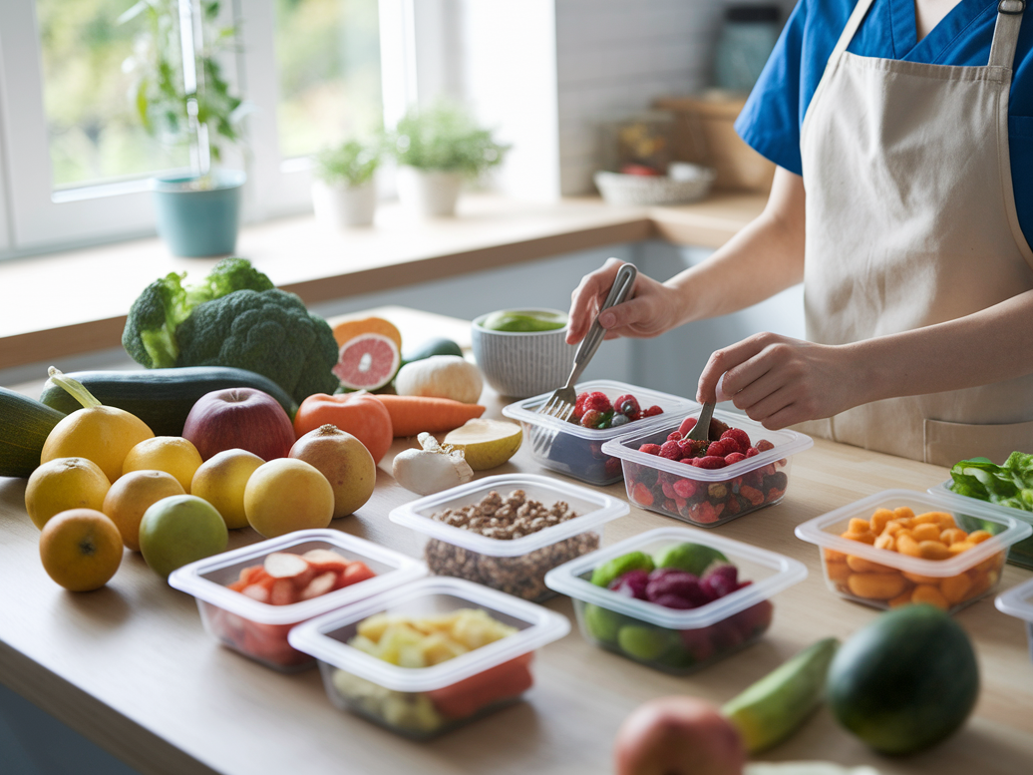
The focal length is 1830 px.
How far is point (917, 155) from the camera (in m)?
1.469
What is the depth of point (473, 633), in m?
1.014
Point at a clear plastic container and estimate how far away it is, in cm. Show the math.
Location: (439, 682)
Edge pixels: (319, 669), (569, 628)
Size in pixels = √((569 − 319)² + (669 − 628)²) = 253 px
Physical size ≈ 13.9 cm
Distance = focal length × physical size / size in pixels = 1830 × 13.9 / 253 = 100.5 cm
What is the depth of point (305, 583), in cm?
108.9
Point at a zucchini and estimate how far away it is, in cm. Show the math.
Location: (163, 392)
Edge pixels: (40, 397), (282, 390)
Size in pixels = √((282 − 40)² + (397 − 390)²) = 242 px
Physical size ≈ 18.8 cm
Distance = focal length × physical size / size in pixels = 1830 × 18.8 / 242 = 142.2 cm
